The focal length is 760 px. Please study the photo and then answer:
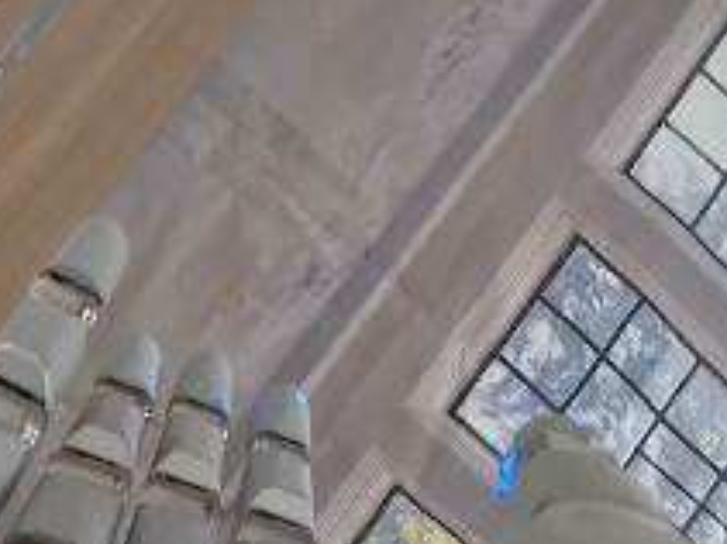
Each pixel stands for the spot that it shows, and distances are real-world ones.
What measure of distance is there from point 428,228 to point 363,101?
10.4cm

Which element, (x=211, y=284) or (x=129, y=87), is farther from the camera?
(x=211, y=284)

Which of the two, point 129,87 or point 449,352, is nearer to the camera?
point 129,87

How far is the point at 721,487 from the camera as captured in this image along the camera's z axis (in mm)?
635

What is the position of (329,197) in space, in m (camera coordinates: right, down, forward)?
(-0.030, -0.049, 0.595)

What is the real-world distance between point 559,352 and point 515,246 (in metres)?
0.081

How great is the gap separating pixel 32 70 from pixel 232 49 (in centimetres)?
29.1

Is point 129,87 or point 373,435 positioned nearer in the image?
point 129,87

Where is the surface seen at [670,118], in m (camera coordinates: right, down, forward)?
(0.229, -0.102, 0.683)

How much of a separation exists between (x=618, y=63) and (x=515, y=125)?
0.327 ft

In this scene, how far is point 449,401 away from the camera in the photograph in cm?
57.9

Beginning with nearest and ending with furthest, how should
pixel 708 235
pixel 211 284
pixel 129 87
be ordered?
pixel 129 87 < pixel 211 284 < pixel 708 235

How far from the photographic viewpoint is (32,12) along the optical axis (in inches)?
11.90

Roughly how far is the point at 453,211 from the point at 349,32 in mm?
151

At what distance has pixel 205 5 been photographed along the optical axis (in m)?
0.499

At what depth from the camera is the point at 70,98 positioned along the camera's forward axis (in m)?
0.385

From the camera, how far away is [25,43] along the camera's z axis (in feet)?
1.013

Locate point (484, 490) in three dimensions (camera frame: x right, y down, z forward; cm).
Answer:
(8.5, 15.0, 57.1)

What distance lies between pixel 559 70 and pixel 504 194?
0.106 meters

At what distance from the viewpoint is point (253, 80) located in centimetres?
60.6

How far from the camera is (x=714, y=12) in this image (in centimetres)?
72.0

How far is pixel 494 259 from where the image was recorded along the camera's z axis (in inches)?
24.18

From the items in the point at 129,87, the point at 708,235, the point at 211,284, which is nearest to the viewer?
the point at 129,87
